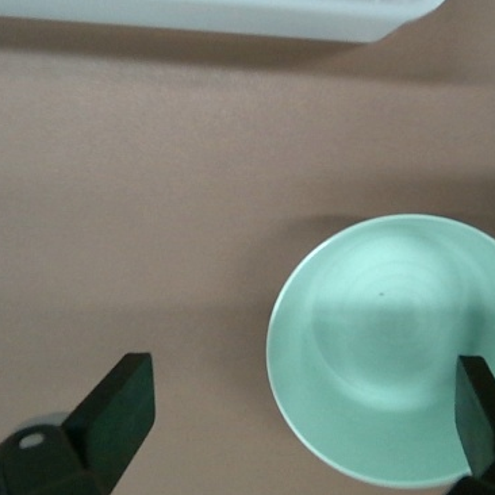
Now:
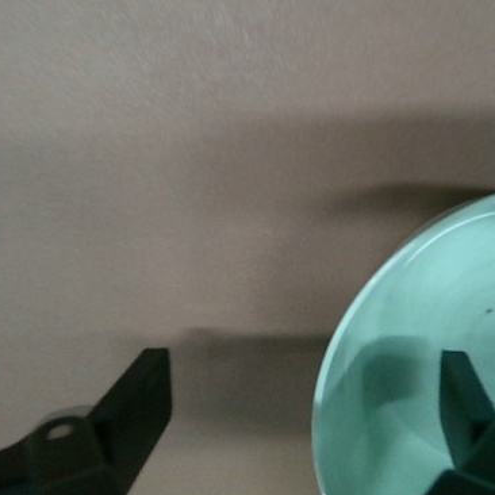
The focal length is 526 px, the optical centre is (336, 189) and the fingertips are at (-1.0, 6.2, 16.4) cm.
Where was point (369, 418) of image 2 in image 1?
[303, 358]
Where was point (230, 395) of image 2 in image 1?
[214, 343]
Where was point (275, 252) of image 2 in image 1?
[250, 255]
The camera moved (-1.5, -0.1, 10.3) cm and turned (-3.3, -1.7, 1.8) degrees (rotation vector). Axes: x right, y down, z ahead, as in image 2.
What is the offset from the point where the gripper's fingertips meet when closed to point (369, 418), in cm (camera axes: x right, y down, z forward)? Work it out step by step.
Match in image 1: (303, 358)
Lens distortion: small
Corrected for the turn = (303, 358) rotated by (3.3, 1.7, -1.8) degrees = (324, 326)
Disparity in y = 326 − 418 = -92 px
Pixels from centre = 326 − 189 = 137 px
Depth = (focal length × move down − pixels from centre × move ahead) ÷ disparity = (526 × (-0.1) − 137 × 10.3) ÷ (-92) = (-52.6 − 1411.1) ÷ (-92) = -1463.7 ÷ (-92) = 15.9 cm
Right of the camera = (x − centre x) × depth ÷ focal length = (369 − 336) × 15.9 ÷ 526 = 1.0 cm
Down from the camera = (y − centre y) × depth ÷ focal length = (418 − 189) × 15.9 ÷ 526 = 6.9 cm
From the fingertips = (right, down, depth) − fingertips = (1.0, 6.9, 15.9) − (-1.0, 6.2, 16.4) = (2.0, 0.7, -0.5) cm
Would the fingertips close on that exact spot? maybe
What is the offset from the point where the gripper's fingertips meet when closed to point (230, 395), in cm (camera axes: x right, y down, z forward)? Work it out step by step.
Match in image 1: (214, 343)
Lens distortion: small
Corrected for the turn = (214, 343) rotated by (3.3, 1.7, -1.8) degrees = (236, 313)
Disparity in y = 313 − 395 = -82 px
Pixels from centre = 313 − 189 = 124 px
Depth = (focal length × move down − pixels from centre × move ahead) ÷ disparity = (526 × (-0.1) − 124 × 10.3) ÷ (-82) = (-52.6 − 1277.2) ÷ (-82) = -1329.8 ÷ (-82) = 16.2 cm
Right of the camera = (x − centre x) × depth ÷ focal length = (230 − 336) × 16.2 ÷ 526 = -3.3 cm
Down from the camera = (y − centre y) × depth ÷ focal length = (395 − 189) × 16.2 ÷ 526 = 6.3 cm
From the fingertips = (right, down, depth) − fingertips = (-3.3, 6.3, 16.2) − (-1.0, 6.2, 16.4) = (-2.3, 0.1, -0.2) cm
Would the fingertips close on that exact spot? maybe
